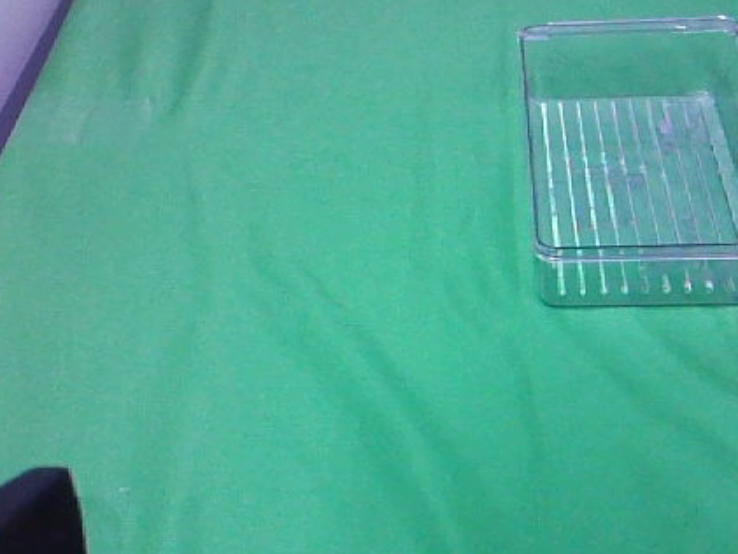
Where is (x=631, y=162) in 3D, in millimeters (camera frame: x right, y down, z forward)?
(158, -69, 514)

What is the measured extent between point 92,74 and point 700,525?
0.487 meters

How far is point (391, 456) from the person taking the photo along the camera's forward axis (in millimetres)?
399

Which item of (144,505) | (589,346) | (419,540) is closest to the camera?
(419,540)

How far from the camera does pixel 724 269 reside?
42.8 cm

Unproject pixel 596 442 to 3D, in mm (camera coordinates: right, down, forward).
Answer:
(105, 77, 393)

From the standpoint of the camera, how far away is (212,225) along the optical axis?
51.1 centimetres

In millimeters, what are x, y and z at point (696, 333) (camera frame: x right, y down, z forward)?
(166, 29, 428)

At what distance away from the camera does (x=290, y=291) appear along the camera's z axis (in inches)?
18.59

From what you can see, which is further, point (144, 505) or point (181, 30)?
point (181, 30)

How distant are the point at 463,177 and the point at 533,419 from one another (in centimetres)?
17.2

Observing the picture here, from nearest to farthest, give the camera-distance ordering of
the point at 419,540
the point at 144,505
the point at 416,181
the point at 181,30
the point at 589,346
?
the point at 419,540, the point at 144,505, the point at 589,346, the point at 416,181, the point at 181,30

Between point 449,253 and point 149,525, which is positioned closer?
point 149,525

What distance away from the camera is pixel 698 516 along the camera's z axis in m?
0.366

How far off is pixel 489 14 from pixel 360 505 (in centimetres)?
39.3

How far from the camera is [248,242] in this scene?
0.500 metres

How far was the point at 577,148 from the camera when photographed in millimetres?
527

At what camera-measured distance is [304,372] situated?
435 mm

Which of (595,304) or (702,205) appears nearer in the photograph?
(595,304)

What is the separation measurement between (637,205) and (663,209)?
1.5 centimetres

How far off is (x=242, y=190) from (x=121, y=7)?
0.234 metres

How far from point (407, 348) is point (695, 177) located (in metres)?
0.206

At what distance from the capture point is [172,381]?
441 mm
